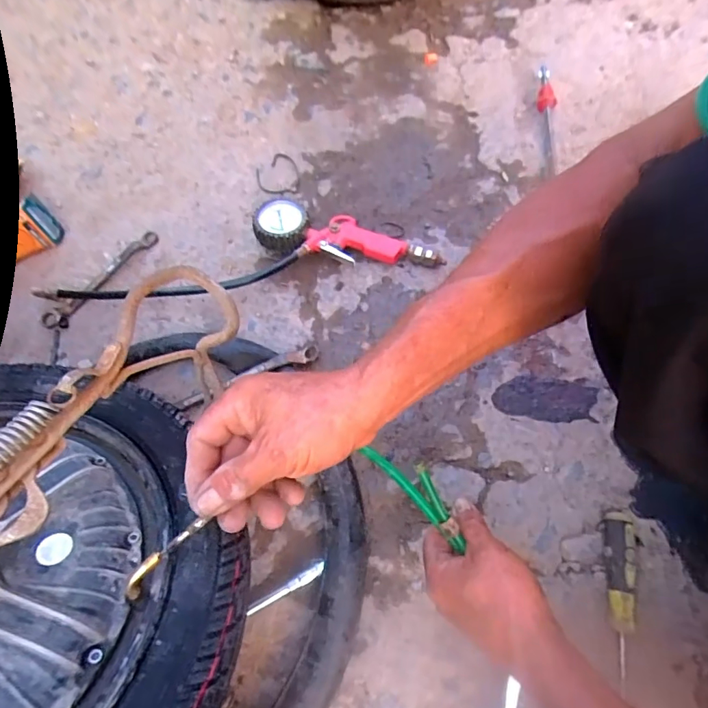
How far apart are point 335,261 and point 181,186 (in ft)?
0.89

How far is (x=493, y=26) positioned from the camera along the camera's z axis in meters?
0.80

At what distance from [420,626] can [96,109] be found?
2.873 ft

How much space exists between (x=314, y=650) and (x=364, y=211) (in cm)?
52.0

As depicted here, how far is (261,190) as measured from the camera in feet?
2.21

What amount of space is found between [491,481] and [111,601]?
1.195 ft

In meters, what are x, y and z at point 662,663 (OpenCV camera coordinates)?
(0.278, 0.280, 0.424)

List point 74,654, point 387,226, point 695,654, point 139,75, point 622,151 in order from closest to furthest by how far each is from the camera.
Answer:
point 74,654 → point 622,151 → point 695,654 → point 387,226 → point 139,75

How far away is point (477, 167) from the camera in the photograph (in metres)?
0.67

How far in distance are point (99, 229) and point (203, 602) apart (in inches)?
22.33

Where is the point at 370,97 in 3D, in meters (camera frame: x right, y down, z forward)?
(0.027, -0.408, 0.746)

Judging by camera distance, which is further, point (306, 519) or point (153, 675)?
point (306, 519)

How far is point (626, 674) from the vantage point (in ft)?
1.40

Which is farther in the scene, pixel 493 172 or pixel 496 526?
pixel 493 172

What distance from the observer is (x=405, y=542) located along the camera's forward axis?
0.48 meters

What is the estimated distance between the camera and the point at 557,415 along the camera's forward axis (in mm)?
518

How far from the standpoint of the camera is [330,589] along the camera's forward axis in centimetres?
44.0

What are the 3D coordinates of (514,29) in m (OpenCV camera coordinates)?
(0.269, -0.545, 0.788)

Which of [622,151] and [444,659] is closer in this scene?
[622,151]

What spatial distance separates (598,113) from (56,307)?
2.654 ft

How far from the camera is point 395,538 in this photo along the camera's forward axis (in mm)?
485

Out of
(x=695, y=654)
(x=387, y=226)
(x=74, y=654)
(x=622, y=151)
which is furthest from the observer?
(x=387, y=226)

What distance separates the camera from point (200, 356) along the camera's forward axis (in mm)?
388
